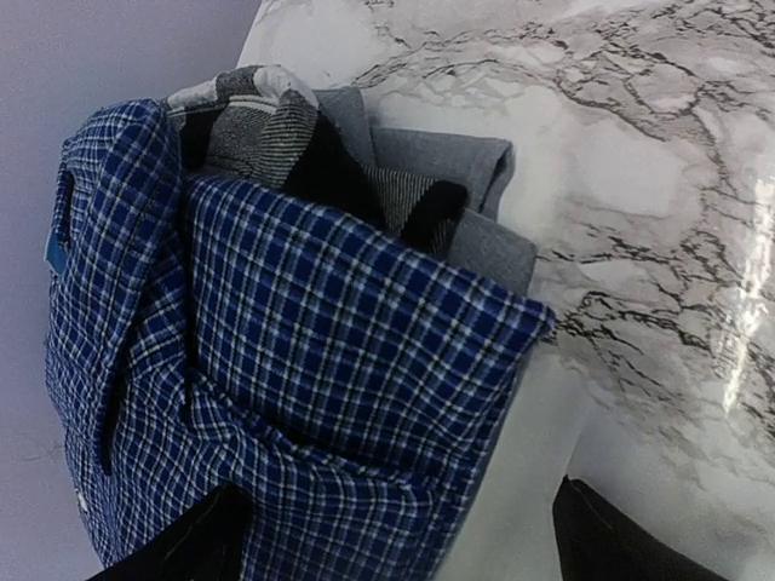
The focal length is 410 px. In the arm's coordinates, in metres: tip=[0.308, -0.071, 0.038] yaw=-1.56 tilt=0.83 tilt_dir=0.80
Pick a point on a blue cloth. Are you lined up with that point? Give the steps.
Blue cloth: at (246, 338)
Where the gripper would land if lowered straight down: (399, 511)
Error right in the picture ≈ -0.019 m
Error up in the picture ≈ 0.044 m
Picture right, in the arm's axes = (cos(yaw), sin(yaw)) = (cos(-1.56), sin(-1.56)) = (0.011, -1.000)
Picture up, in the arm's axes = (-sin(yaw), cos(yaw)) = (1.000, 0.011)
Move = error right · picture right + error up · picture up = -0.019 · (0.011, -1.000) + 0.044 · (1.000, 0.011) = (0.044, 0.019) m
New position = tip + move = (0.308, -0.071) + (0.044, 0.019) = (0.352, -0.052) m
Distance to move = √(0.044² + 0.019²) = 0.048 m
Lined up (within 0.02 m)? 0.048 ≥ 0.02, so no
